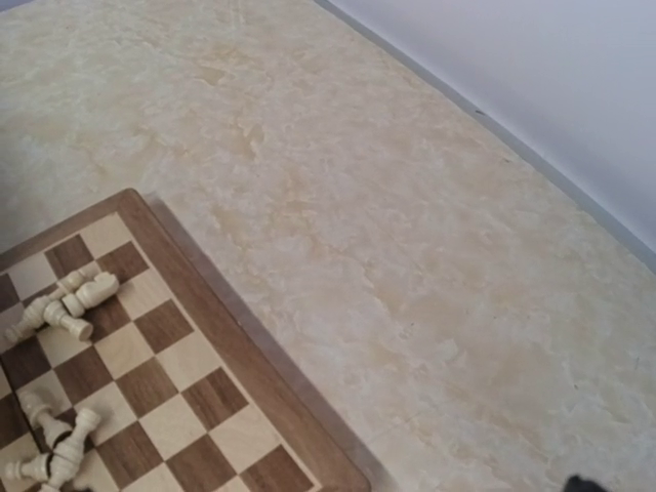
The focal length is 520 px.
1. How far back from the lens is the surface at column 13, row 338?
Approximately 303mm
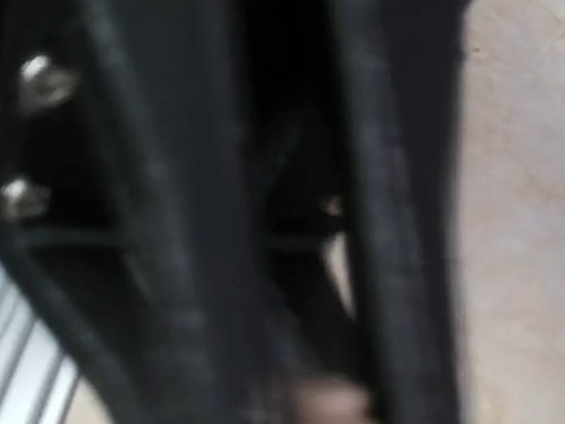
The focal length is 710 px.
2. How far back from the lens is the surface at column 417, row 388?
Approximately 72mm
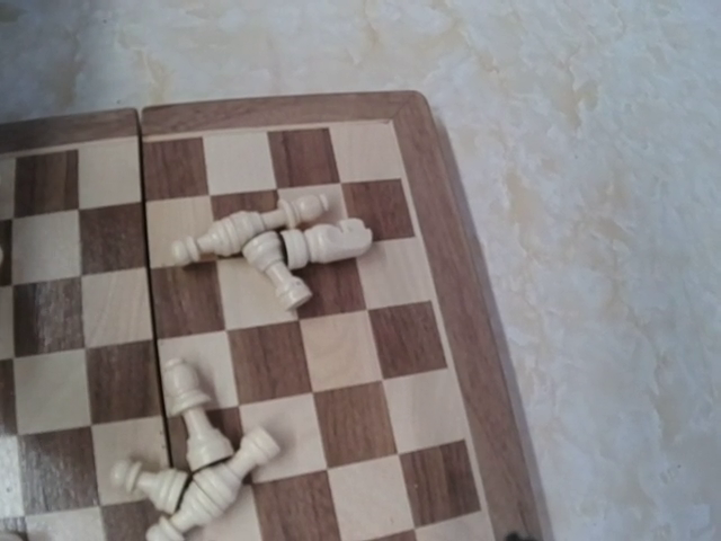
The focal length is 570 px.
3. How far back from the lens is the surface at column 373, row 393?
Approximately 233mm
